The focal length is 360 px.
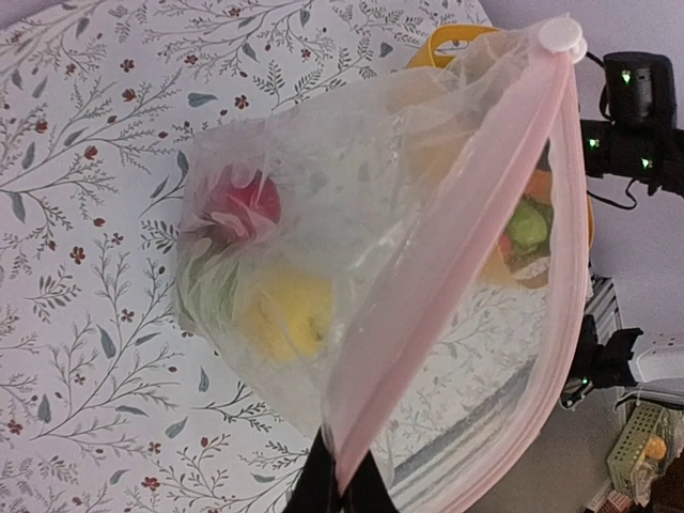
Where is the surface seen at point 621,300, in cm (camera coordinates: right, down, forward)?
(60.5, 10.5, 61.4)

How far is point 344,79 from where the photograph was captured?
16.40 inches

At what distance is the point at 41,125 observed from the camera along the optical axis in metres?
0.283

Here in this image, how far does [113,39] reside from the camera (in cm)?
31.5

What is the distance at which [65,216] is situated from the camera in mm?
293

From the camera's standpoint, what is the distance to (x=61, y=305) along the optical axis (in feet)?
0.936

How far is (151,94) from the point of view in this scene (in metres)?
0.331

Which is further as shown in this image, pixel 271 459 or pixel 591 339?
pixel 591 339

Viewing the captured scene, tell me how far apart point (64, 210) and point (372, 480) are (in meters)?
0.372

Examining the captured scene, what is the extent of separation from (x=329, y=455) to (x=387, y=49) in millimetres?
497

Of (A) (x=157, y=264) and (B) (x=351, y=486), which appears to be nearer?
(B) (x=351, y=486)

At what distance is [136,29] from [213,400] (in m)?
0.424

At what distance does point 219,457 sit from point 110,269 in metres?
0.223

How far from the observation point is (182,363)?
32.6 centimetres

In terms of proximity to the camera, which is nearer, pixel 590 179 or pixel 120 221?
pixel 120 221

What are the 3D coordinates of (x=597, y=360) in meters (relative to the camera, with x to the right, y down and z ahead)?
(0.400, 0.168, 0.448)

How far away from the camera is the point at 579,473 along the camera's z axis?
21.72 inches
